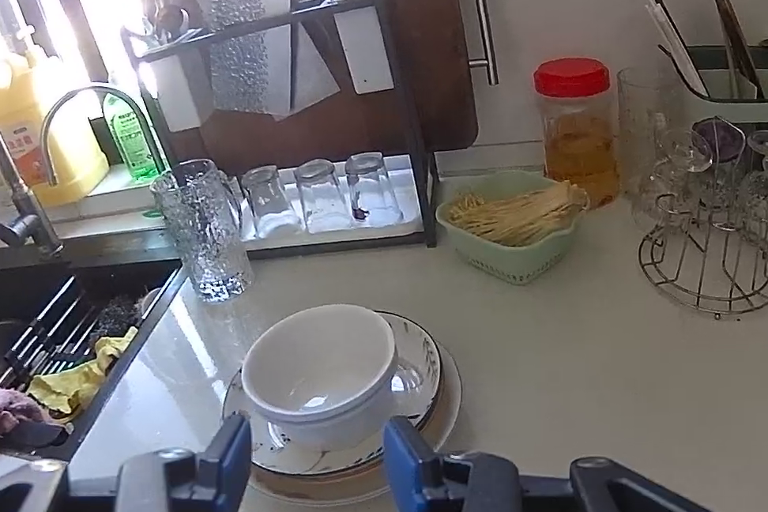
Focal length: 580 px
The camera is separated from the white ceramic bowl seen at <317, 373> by 48 cm.
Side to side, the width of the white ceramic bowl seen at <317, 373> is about 11 cm.
